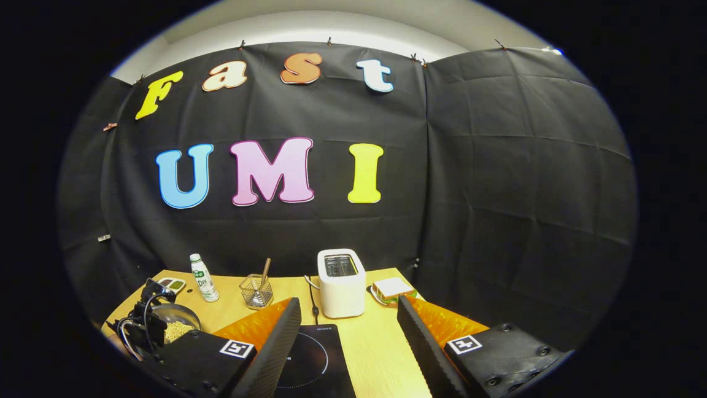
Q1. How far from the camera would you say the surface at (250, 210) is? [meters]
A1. 0.795 meters

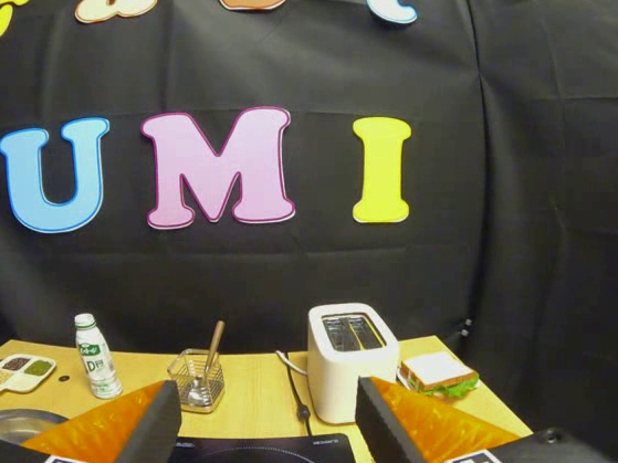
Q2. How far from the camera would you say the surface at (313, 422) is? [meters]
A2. 0.523 meters

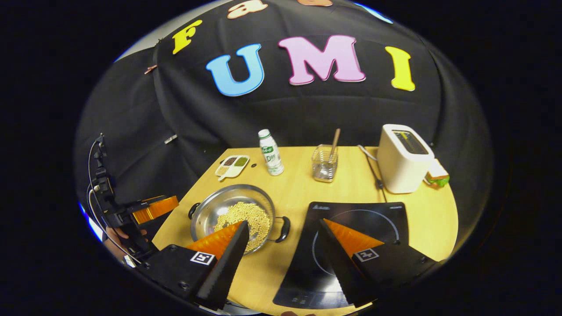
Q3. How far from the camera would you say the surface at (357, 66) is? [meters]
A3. 0.433 meters

